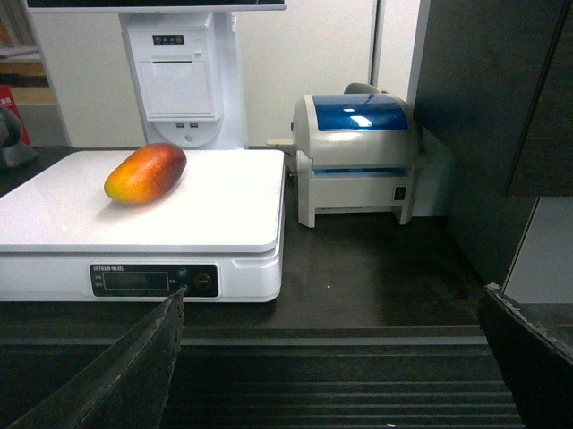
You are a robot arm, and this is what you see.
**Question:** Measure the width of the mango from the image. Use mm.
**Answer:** About 60 mm.

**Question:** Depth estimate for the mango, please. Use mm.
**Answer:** About 409 mm from the camera.

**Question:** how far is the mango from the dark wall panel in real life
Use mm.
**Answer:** I'd say 357 mm.

